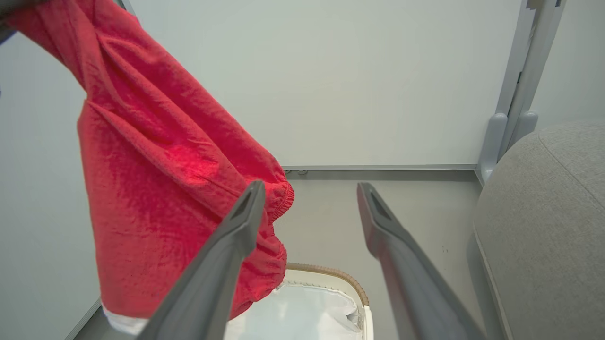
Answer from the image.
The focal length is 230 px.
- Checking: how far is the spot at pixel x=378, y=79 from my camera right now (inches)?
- Roughly 23.5 inches.
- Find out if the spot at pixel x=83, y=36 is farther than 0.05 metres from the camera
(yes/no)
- Yes.
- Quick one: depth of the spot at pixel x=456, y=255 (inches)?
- Roughly 21.3 inches.
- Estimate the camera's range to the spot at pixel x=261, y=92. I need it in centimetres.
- Roughly 70.1 centimetres.
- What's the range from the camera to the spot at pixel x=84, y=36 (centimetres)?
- Roughly 12.9 centimetres.
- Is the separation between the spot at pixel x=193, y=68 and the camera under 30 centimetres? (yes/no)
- No.
